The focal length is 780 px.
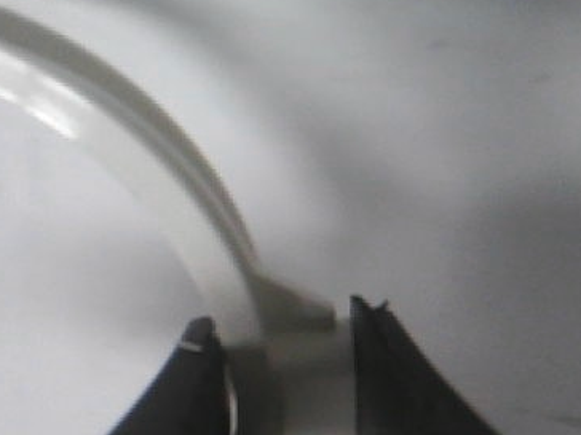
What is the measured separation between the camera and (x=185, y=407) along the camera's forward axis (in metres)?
0.088

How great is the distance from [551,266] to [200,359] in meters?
0.087

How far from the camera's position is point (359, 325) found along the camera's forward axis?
11.0 centimetres

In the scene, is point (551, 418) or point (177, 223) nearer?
point (177, 223)

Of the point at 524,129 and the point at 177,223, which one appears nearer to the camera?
the point at 177,223

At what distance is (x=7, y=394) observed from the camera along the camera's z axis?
0.605 feet

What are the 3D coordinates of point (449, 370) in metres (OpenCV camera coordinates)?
(0.033, 0.032, 0.169)

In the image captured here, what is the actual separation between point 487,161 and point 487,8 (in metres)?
0.029

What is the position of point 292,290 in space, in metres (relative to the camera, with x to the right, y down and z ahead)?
(0.000, 0.010, 0.109)

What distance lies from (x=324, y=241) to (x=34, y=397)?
0.078m

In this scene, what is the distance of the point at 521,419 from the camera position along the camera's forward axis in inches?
6.73

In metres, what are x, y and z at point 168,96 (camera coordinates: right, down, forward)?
(-0.024, -0.024, 0.155)

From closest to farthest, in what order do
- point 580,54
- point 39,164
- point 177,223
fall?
1. point 177,223
2. point 580,54
3. point 39,164

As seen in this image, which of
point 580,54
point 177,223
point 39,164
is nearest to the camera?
point 177,223

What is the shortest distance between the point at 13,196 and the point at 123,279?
2.9 cm

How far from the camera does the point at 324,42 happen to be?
147 mm

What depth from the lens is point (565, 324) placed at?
0.162 m

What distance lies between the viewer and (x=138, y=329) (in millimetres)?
174

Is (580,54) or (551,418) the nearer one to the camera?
(580,54)

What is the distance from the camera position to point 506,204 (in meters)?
0.155

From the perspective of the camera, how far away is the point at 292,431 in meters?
0.110

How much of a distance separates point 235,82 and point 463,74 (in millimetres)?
44
